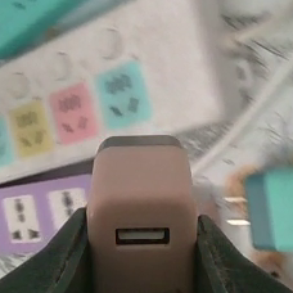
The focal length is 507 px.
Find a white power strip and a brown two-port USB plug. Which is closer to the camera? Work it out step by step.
White power strip: pixel (67, 102), depth ~ 31.8 cm
Brown two-port USB plug: pixel (140, 256), depth ~ 11.7 cm
Depths: 11.7 < 31.8
Closer to the camera: brown two-port USB plug
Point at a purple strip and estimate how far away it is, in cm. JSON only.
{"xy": [15, 217], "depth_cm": 36.4}
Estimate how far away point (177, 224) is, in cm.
11.5
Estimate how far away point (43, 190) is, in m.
0.34
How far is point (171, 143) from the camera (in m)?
0.14
